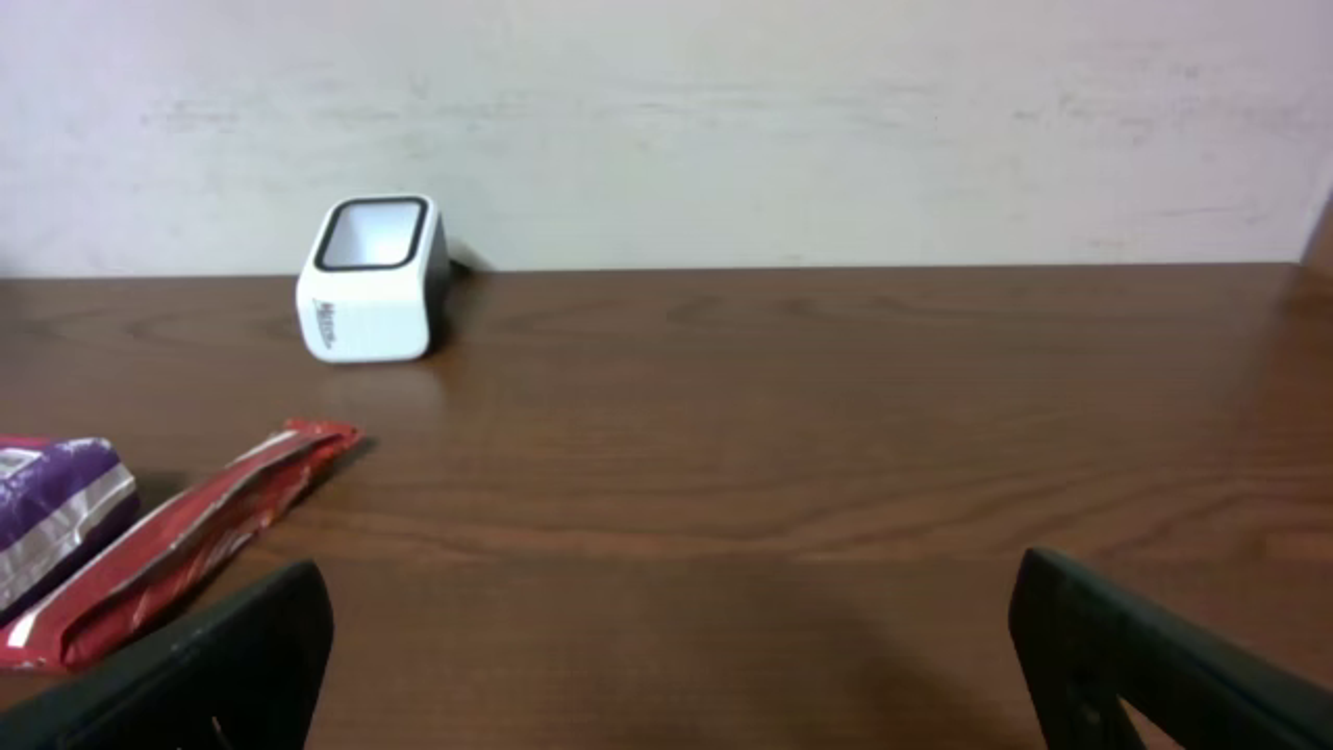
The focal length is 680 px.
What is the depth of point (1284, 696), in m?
0.059
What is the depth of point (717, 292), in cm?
56.4
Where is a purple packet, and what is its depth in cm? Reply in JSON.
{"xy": [67, 480], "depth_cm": 30.8}
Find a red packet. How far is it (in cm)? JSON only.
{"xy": [182, 540], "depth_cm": 29.3}
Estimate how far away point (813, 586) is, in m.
0.299
